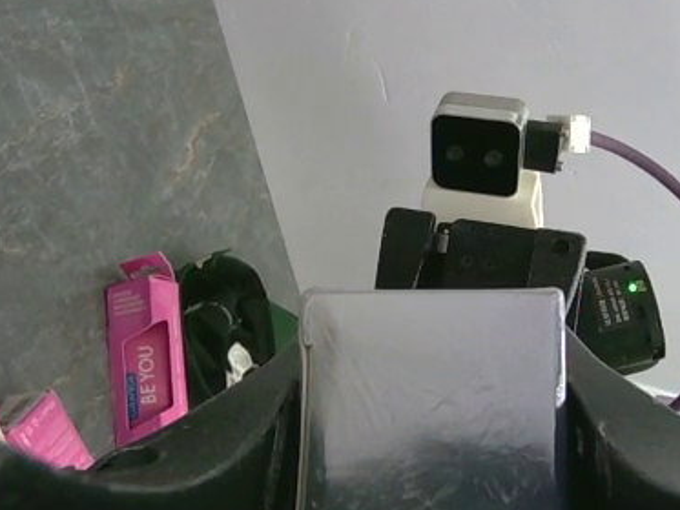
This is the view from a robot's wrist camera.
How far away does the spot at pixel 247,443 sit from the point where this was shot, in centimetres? 8.8 centimetres
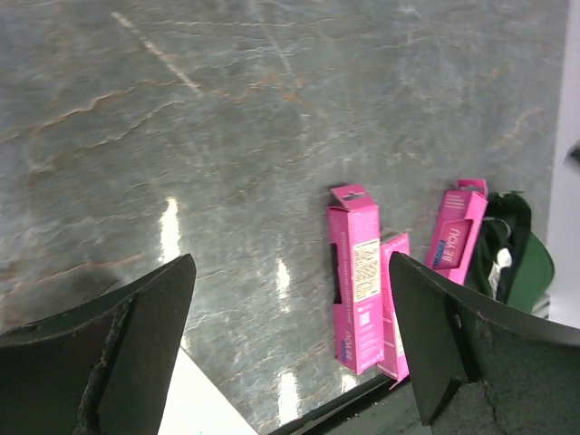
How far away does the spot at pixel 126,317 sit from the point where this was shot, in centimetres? 9.1 centimetres
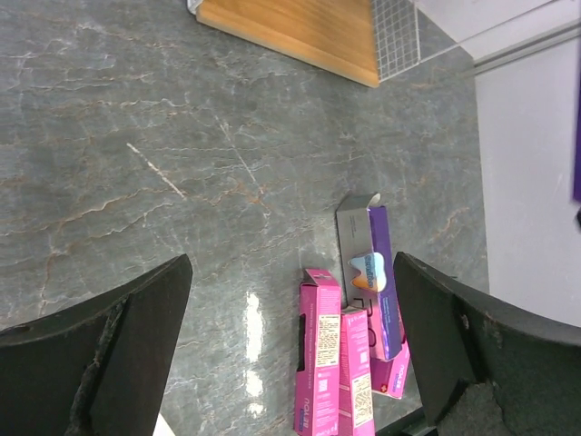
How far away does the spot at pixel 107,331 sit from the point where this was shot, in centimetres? 8.5 centimetres
